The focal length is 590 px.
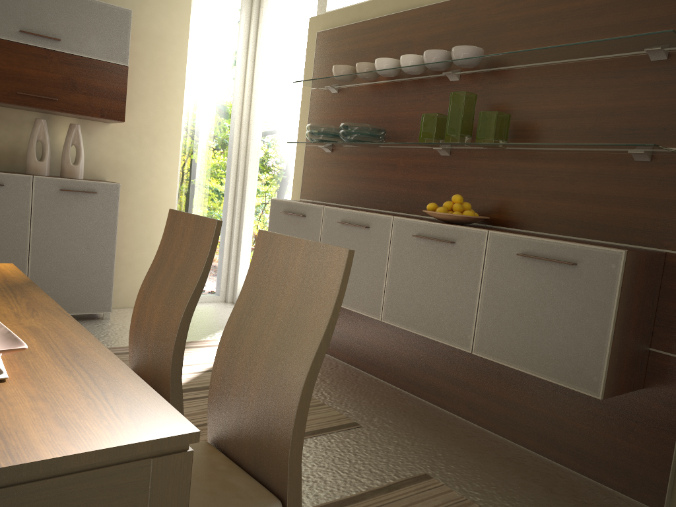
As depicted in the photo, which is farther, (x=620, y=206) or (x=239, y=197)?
(x=239, y=197)

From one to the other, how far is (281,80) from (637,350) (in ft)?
11.7

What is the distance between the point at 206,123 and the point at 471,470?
3709 millimetres

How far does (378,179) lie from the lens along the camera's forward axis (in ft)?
12.1

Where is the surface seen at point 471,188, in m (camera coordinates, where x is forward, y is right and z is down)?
(3.12, 0.71, -0.35)

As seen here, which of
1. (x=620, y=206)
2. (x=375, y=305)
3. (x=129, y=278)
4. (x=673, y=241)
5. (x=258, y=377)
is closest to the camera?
(x=258, y=377)

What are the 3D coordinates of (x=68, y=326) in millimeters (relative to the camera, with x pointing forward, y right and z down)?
(1249, -574, 156)

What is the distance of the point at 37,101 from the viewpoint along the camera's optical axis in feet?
12.7

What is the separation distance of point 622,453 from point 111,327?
10.9 feet

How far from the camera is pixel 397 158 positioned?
3.56 metres

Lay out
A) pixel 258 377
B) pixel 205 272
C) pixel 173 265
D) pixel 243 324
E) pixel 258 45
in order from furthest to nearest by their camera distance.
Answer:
pixel 258 45, pixel 173 265, pixel 205 272, pixel 243 324, pixel 258 377

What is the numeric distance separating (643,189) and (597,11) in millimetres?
831

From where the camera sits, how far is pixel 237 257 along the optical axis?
538 cm

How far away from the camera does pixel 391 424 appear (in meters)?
2.95

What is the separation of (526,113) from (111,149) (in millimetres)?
3144

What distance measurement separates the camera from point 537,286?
242cm

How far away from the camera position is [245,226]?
5319mm

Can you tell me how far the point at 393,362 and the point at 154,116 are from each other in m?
2.76

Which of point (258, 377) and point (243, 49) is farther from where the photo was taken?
point (243, 49)

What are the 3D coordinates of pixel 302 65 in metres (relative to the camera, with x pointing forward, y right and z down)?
(4.65, -0.28, -1.50)

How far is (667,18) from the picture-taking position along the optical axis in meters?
2.36

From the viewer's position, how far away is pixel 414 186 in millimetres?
3446

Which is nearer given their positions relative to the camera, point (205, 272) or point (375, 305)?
point (205, 272)
